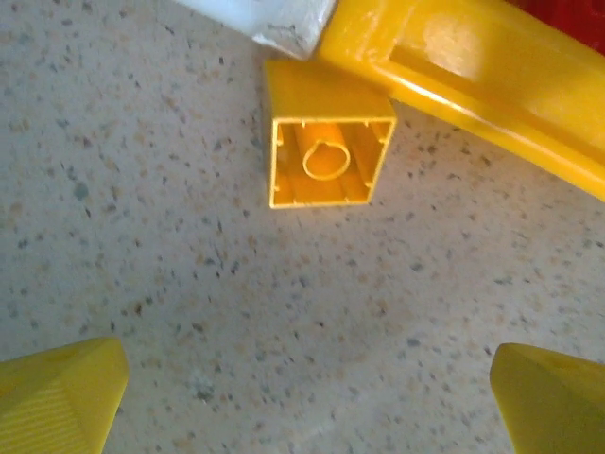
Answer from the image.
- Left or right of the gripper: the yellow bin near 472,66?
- Right
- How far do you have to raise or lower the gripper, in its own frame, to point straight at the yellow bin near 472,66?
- 6.7 centimetres up
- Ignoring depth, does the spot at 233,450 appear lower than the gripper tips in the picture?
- Yes
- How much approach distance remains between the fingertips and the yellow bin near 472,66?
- 2.6 centimetres
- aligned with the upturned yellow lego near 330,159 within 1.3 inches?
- No
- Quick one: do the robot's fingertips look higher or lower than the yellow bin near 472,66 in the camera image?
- Lower
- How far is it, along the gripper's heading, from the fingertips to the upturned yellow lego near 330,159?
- 3.3 centimetres
